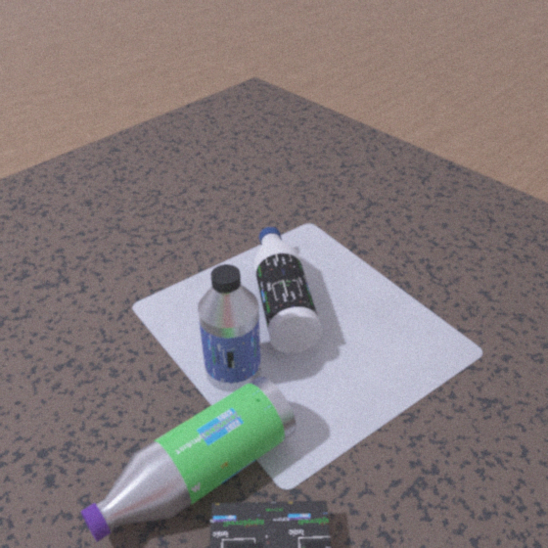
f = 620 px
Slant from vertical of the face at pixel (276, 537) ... 90 deg
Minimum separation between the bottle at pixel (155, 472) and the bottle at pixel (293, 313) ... 72 mm
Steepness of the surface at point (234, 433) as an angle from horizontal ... 32 deg
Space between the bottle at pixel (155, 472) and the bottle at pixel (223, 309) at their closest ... 26 mm
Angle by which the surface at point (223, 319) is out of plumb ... 33 deg
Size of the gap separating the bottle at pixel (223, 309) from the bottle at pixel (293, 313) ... 15 mm
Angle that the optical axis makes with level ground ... 41 deg
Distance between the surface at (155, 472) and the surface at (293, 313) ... 239 mm
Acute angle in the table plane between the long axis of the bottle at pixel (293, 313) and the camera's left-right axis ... 81 deg
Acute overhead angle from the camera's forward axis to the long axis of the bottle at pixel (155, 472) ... 52 deg
